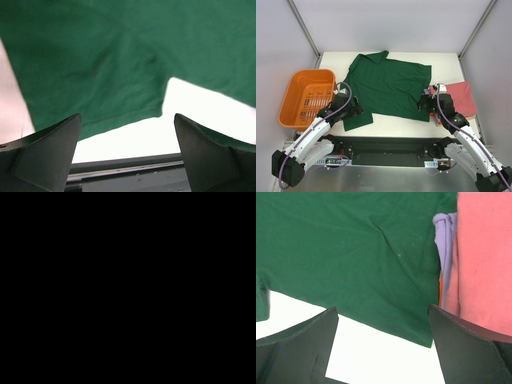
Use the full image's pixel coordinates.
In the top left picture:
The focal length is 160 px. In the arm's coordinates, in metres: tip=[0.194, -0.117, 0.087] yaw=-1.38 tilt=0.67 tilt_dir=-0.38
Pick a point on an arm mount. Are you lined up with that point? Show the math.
Arm mount: pixel (128, 170)
Where the gripper would land if lowered vertically: (106, 93)
Offset right in the picture ≈ 0.034 m
Offset up in the picture ≈ -0.148 m
Picture right, in the arm's axes = (cos(yaw), sin(yaw)) = (cos(-1.38), sin(-1.38)) = (0.190, -0.982)
Picture up, in the arm's axes = (-sin(yaw), cos(yaw)) = (0.982, 0.190)
Move = offset right × picture right + offset up × picture up = 0.034 × (0.190, -0.982) + (-0.148) × (0.982, 0.190) = (-0.139, -0.062) m
New position = tip + move = (0.194, -0.117) + (-0.139, -0.062) = (0.055, -0.179) m
Distance to move = √((-0.139)² + (-0.062)²) = 0.152 m
Lined up (within 0.02 m)? 0.152 ≥ 0.02, so no
